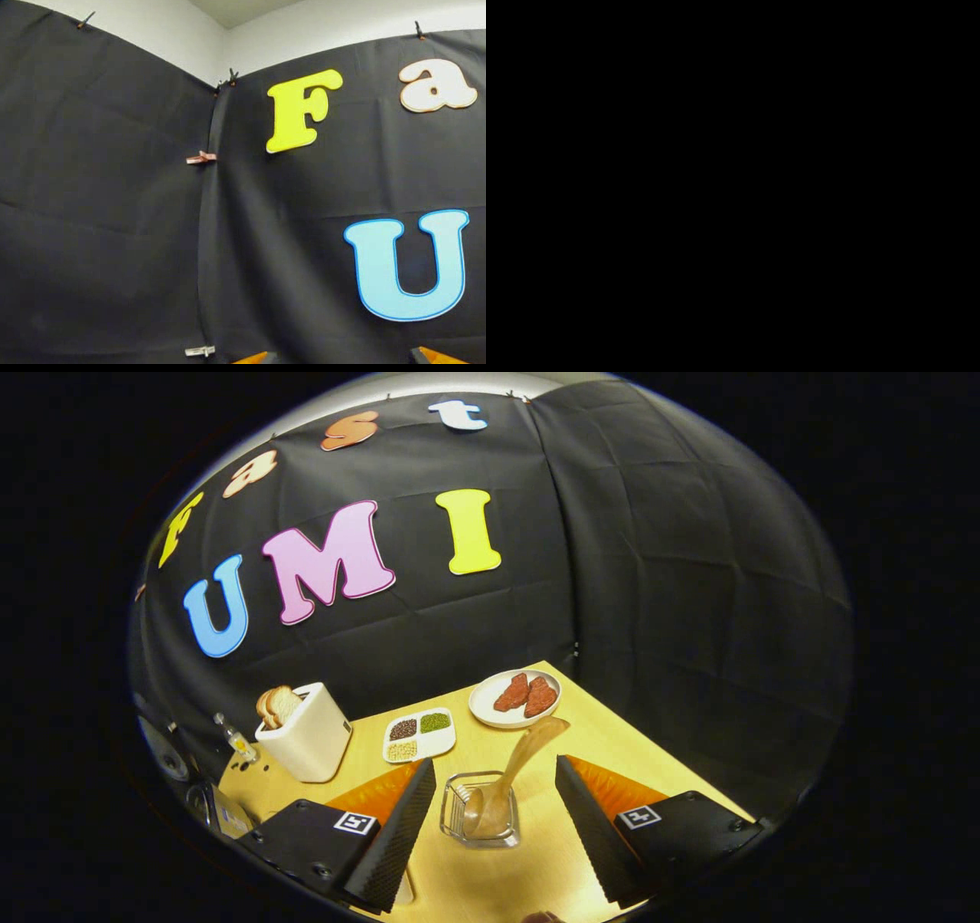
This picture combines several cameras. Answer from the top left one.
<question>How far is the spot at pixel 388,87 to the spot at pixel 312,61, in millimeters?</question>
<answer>374 mm</answer>
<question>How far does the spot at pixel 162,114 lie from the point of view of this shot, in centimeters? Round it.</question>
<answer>105 cm</answer>
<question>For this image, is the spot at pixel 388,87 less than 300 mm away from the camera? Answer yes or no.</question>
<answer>no</answer>
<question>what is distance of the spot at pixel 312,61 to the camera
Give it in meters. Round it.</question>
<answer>1.08 m</answer>
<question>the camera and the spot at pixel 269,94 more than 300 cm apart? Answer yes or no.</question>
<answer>no</answer>
